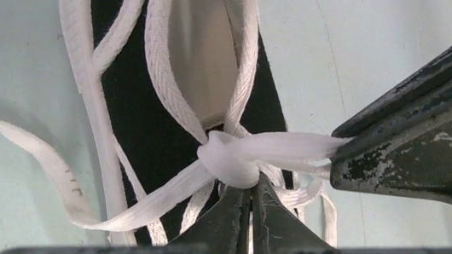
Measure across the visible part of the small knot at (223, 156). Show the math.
True span: about 2.1 cm
Edge pixels: (209, 138), (248, 188)
Span in the image = sqrt((248 - 209)^2 + (188 - 138)^2) = 63 px
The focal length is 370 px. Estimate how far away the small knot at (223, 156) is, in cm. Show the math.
Distance from the camera = focal length * true span / span in the image = 370 * 2.1 / 63 = 12.3 cm
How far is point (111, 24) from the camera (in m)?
0.14
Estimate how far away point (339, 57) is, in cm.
27.5
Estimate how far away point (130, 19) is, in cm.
12.4
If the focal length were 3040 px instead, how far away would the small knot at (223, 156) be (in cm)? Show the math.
Distance from the camera = focal length * true span / span in the image = 3040 * 2.1 / 63 = 101.3 cm
